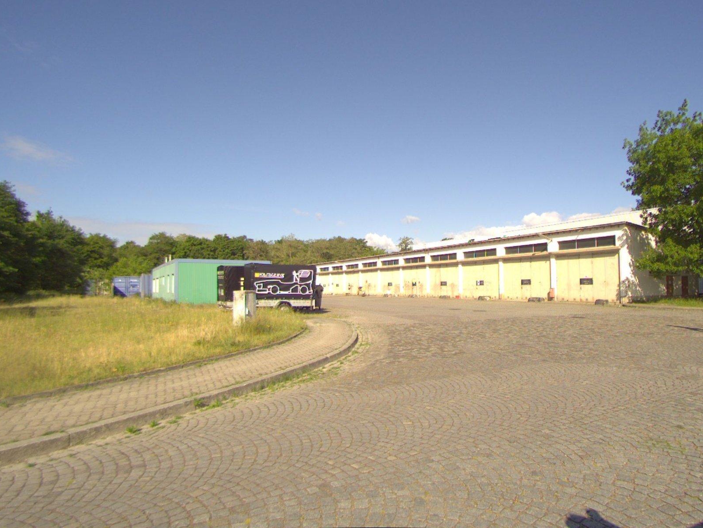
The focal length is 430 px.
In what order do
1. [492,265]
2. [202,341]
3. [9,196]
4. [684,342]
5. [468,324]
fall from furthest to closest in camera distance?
1. [9,196]
2. [492,265]
3. [468,324]
4. [684,342]
5. [202,341]

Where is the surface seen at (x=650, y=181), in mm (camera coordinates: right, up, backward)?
(20041, 5280, -27932)

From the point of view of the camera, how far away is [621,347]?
30.6 feet

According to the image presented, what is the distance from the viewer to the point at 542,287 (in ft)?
119

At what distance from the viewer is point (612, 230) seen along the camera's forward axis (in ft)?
100

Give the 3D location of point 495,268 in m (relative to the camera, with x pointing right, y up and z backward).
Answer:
(14.03, -0.41, -41.17)

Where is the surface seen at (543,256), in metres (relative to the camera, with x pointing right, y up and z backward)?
(16.50, 0.62, -36.21)

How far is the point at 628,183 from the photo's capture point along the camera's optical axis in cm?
2980

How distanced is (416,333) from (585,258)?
2553 cm

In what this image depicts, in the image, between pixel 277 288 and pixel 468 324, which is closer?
pixel 468 324

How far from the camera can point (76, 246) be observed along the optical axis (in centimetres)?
8242

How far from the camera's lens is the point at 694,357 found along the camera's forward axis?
811 cm

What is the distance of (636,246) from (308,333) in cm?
2908

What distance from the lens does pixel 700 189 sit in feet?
78.4

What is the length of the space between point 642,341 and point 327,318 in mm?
10485

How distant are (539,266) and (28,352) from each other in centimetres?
3647

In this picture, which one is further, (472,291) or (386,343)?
(472,291)

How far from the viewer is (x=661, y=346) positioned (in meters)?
9.29

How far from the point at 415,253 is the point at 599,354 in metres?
45.4

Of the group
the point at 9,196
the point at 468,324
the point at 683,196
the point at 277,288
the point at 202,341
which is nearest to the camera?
the point at 202,341

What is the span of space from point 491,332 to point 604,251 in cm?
2391

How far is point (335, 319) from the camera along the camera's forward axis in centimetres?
1635
